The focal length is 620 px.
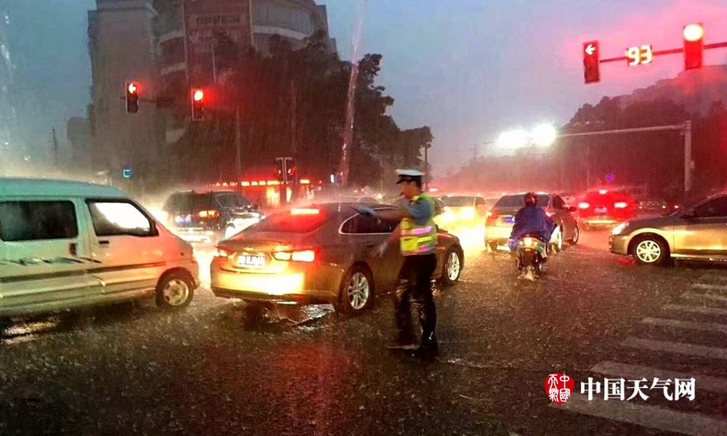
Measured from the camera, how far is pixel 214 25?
6100cm

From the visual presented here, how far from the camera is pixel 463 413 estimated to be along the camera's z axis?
4672 millimetres

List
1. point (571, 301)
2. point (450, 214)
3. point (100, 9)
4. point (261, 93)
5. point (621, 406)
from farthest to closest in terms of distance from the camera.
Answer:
point (100, 9) → point (261, 93) → point (450, 214) → point (571, 301) → point (621, 406)

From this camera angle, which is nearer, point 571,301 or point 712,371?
point 712,371

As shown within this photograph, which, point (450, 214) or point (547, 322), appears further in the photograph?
point (450, 214)

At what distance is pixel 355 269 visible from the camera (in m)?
8.03

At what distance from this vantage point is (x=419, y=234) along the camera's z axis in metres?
6.08

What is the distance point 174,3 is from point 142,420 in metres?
66.1

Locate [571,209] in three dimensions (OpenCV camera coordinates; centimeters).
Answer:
(561, -23, 1675)

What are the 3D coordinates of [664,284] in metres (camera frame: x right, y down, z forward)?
(5.00, 1.11, 10.34)

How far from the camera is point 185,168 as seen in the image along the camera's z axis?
4069 cm

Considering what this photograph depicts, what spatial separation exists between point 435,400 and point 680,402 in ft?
6.24

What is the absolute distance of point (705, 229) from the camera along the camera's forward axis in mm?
11727

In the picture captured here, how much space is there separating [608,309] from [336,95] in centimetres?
2987

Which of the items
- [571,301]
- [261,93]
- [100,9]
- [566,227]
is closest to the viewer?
[571,301]

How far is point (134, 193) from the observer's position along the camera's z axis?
4525 cm

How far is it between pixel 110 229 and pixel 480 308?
5.02 m

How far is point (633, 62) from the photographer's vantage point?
16.6 meters

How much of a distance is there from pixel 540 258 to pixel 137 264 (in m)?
6.70

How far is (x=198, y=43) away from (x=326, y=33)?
2447 cm

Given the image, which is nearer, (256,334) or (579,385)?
(579,385)

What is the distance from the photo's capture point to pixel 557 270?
12.1 metres

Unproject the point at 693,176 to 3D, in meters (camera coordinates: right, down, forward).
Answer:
(25.21, -3.19, 47.44)
